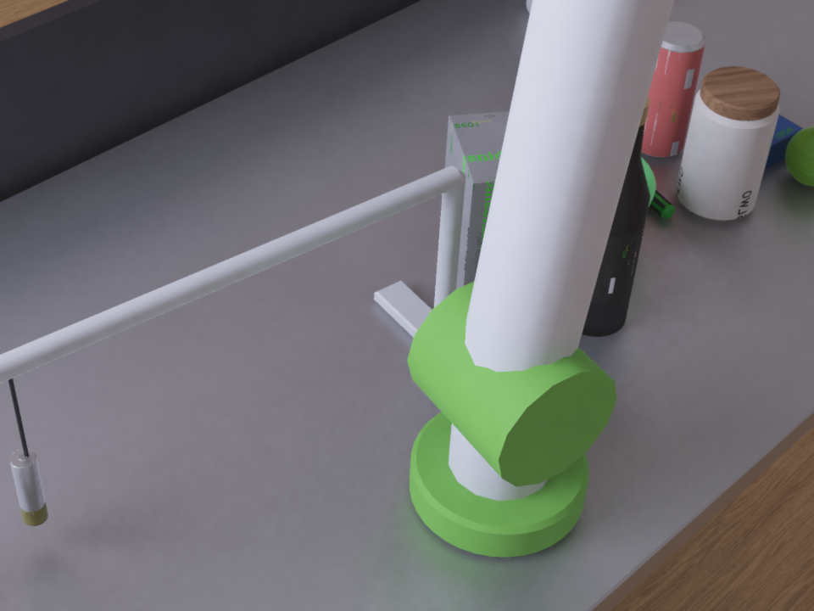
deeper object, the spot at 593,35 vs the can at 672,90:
the can at 672,90
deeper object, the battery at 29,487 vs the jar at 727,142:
the jar
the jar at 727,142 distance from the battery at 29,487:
70 cm
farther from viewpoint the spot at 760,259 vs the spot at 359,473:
the spot at 760,259
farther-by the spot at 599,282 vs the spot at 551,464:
18 cm
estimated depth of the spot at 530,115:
86 cm
